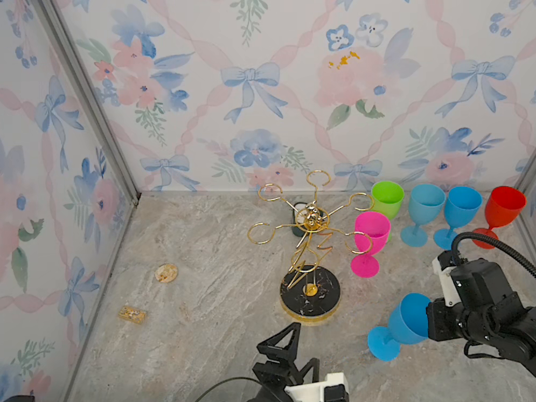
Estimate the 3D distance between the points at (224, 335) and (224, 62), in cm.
64.6
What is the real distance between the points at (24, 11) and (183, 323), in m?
0.723
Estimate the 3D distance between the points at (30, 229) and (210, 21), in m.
0.575
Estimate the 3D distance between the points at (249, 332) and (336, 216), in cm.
43.4
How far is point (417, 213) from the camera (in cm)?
102.2
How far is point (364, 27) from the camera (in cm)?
90.0
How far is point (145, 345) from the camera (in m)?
0.932
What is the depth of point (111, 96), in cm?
101.6
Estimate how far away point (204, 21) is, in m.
0.886
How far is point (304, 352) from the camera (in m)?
0.919
